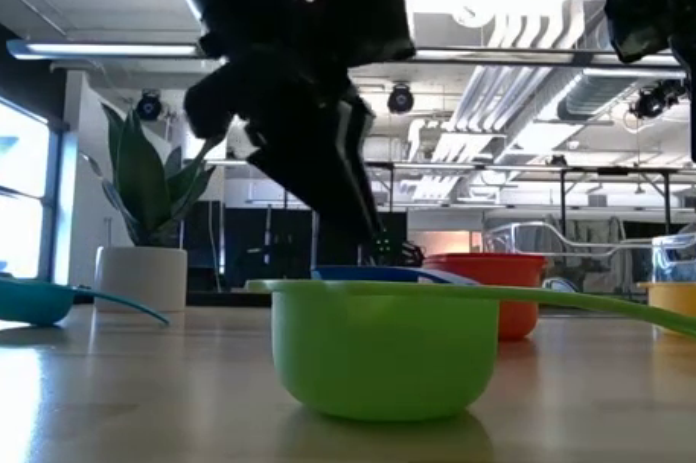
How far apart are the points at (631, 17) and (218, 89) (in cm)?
29.7
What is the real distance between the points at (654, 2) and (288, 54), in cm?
26.6
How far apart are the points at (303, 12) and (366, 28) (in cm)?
3.7
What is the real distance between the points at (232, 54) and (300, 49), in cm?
6.5
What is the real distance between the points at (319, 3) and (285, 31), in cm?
2.3
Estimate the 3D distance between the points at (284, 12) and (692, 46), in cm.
24.6
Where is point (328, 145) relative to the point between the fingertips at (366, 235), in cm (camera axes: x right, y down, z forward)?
-2.0, -4.8, -3.8
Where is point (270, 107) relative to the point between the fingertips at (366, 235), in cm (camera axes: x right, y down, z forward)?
-4.7, -6.3, -5.7
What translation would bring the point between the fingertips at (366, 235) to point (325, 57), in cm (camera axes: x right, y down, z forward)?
-2.3, -10.0, -2.4
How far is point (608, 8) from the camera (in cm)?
34.9
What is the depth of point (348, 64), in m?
0.31
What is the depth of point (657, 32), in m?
0.36
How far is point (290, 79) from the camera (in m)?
0.21
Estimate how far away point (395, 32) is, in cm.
26.0
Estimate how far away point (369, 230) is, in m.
0.32
